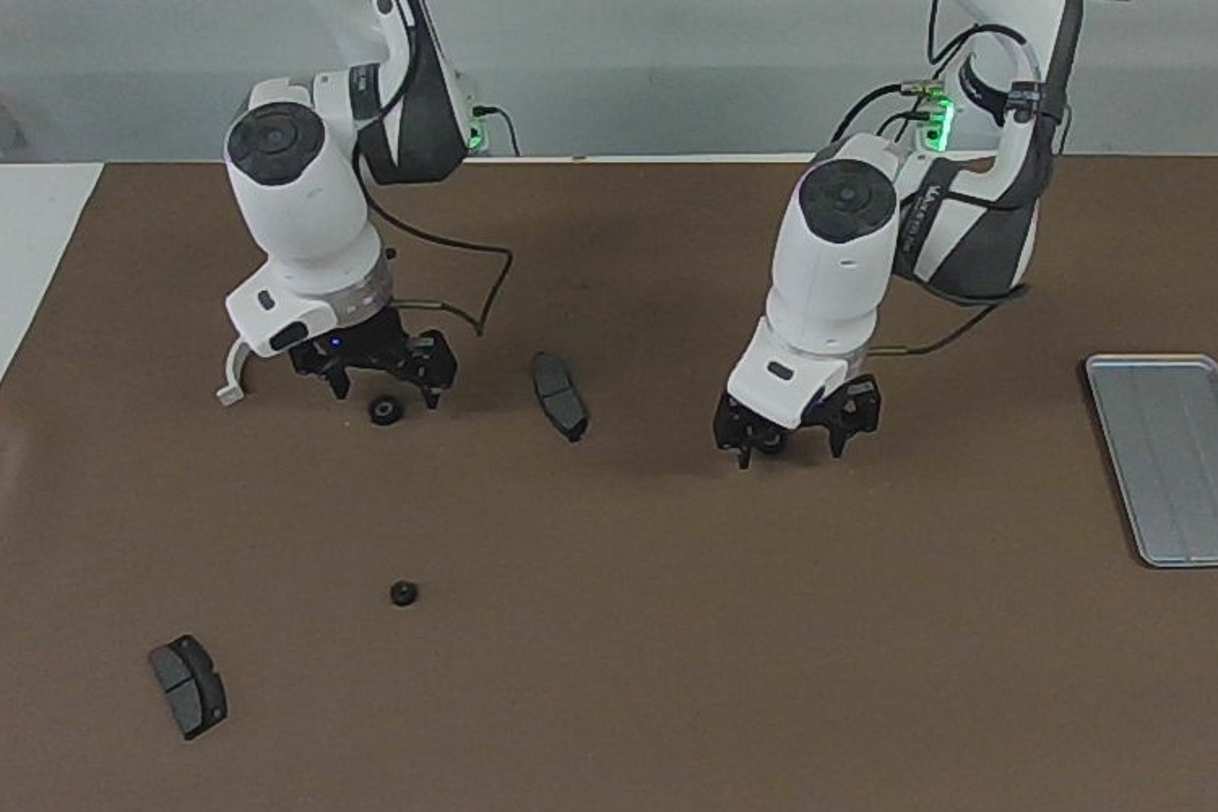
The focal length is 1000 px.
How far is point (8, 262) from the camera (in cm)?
113.2
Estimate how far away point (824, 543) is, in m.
0.94
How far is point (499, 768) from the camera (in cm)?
82.3
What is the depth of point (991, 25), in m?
0.77
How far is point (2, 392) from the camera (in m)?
1.02
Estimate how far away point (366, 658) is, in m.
0.88
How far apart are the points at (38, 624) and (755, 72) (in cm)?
147.3
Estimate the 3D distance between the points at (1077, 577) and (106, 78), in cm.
187.9
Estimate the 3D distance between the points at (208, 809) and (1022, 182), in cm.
80.7
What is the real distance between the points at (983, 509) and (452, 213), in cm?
69.2
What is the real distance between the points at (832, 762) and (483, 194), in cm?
75.6
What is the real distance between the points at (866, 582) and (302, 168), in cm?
59.4
